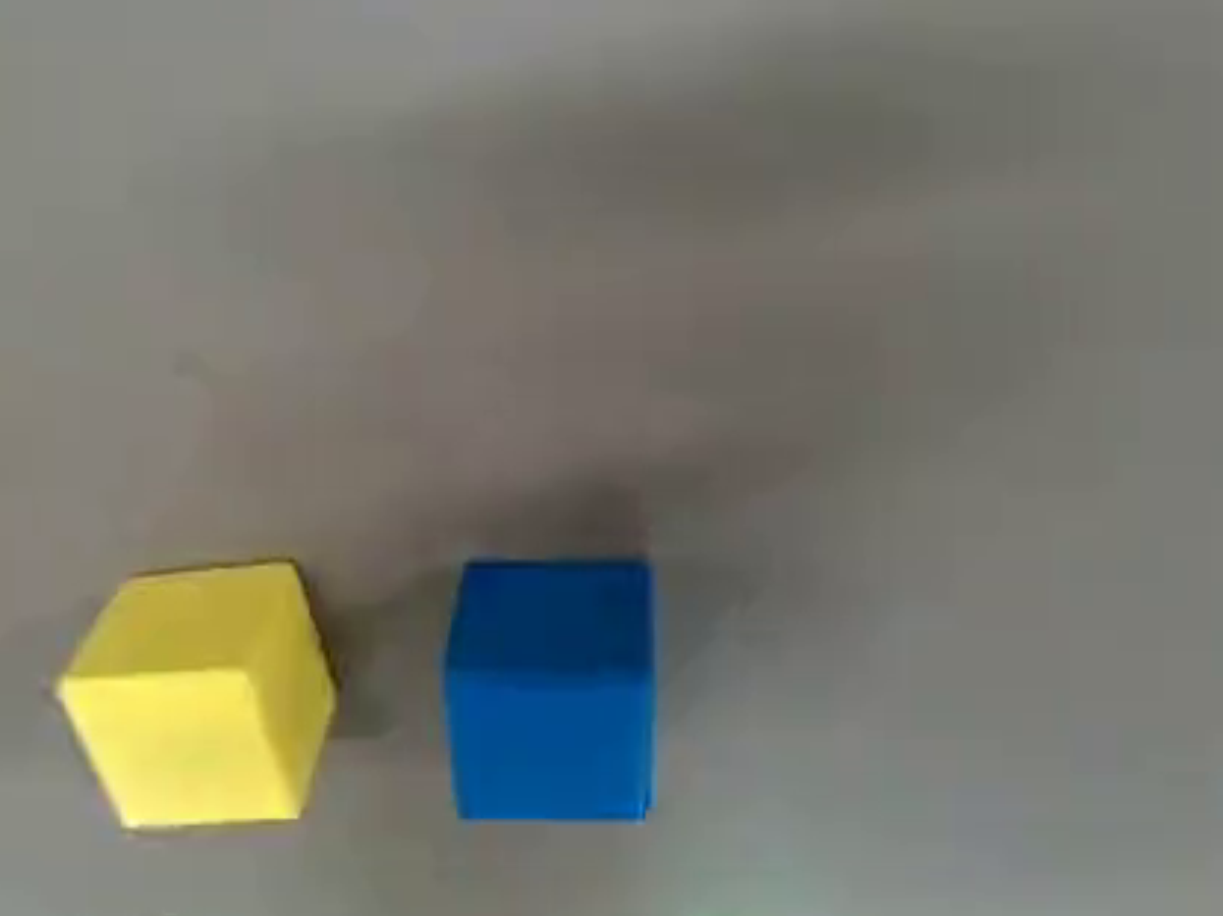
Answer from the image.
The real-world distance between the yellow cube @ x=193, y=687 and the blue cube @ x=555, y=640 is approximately 85 mm.
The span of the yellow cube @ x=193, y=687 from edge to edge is 71 mm.
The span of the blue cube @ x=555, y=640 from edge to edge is 47 mm.
